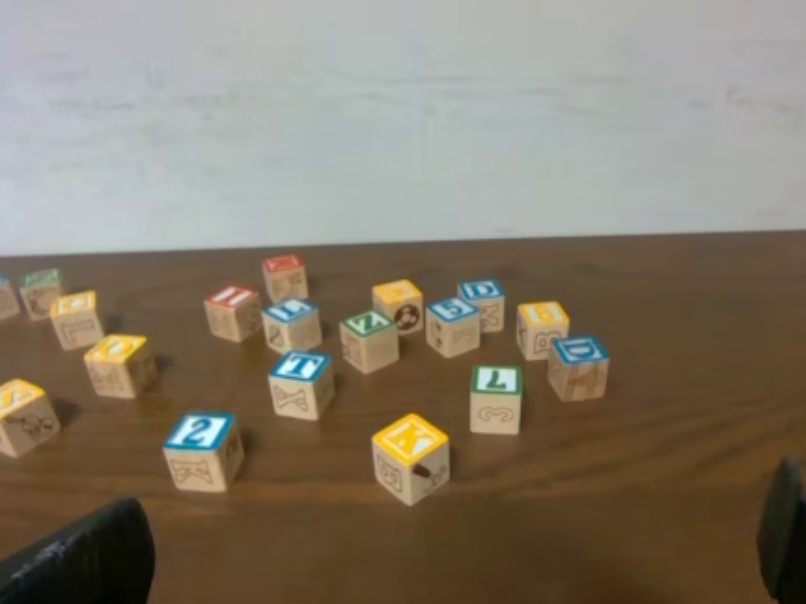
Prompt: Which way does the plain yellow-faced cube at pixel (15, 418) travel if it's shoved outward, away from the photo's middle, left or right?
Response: left

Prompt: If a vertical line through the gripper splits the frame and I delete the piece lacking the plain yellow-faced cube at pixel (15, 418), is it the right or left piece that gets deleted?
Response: right

